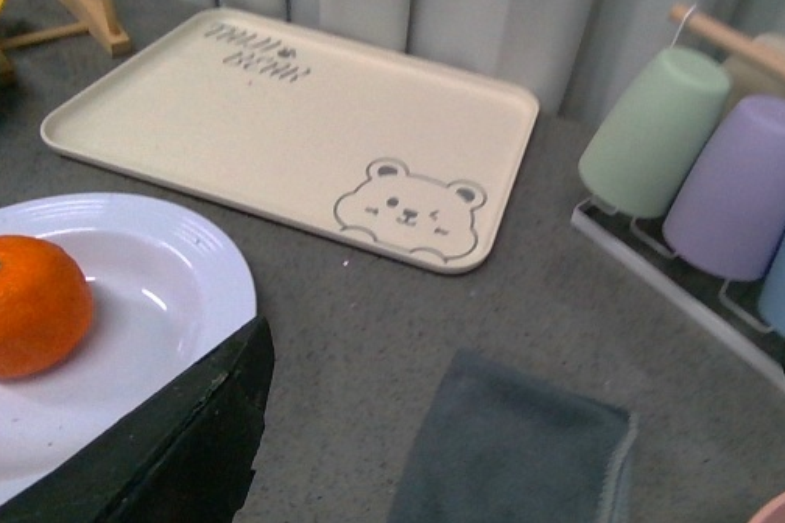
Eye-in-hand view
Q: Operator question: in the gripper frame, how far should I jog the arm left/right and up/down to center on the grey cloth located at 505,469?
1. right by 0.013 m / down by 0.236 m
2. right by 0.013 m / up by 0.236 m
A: 1
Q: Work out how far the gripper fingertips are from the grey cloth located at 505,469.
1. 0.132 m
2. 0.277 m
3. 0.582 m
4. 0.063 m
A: 2
